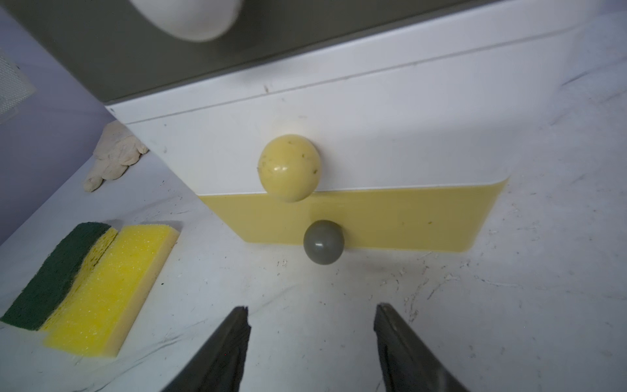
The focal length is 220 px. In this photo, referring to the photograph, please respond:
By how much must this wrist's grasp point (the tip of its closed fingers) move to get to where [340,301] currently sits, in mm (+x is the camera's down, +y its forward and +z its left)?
(26, 68, -23)

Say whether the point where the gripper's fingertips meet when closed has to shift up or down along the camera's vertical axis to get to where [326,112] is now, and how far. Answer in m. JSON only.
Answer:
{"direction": "up", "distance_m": 0.080}

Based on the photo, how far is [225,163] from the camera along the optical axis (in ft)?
0.403

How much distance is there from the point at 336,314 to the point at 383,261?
0.051 metres

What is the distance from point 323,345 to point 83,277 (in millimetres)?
288

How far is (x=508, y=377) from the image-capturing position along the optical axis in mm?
118

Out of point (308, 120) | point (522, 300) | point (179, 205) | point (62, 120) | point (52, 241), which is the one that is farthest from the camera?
point (62, 120)

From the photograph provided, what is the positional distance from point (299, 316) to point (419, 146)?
0.456ft

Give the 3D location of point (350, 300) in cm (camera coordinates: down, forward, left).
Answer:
(7.5, 16.2, -3.0)

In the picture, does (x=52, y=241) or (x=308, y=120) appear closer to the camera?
(x=308, y=120)

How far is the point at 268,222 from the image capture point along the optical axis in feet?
0.543

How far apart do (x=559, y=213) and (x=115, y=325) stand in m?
0.361

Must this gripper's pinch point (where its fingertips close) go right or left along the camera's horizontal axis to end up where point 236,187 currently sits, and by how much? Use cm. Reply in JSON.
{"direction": "left", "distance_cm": 4.7}

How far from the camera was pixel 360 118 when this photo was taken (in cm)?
8.9

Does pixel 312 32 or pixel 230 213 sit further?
pixel 230 213

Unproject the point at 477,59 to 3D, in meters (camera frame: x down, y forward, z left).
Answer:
(-0.038, 0.068, -0.052)

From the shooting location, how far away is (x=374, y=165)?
105 millimetres

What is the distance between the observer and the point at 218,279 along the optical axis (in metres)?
0.206

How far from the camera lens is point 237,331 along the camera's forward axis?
0.082 metres

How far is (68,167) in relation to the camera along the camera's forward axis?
0.478 metres

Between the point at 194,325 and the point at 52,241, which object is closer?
the point at 194,325

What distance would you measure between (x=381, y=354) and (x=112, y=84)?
0.157 m

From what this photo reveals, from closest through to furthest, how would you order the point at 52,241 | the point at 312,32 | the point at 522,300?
1. the point at 312,32
2. the point at 522,300
3. the point at 52,241

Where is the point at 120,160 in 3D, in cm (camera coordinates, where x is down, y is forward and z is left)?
(-5.2, 40.0, 34.5)

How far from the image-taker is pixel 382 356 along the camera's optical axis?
0.088 m

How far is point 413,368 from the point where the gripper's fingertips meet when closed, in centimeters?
4.4

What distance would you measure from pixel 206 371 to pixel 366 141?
0.093 meters
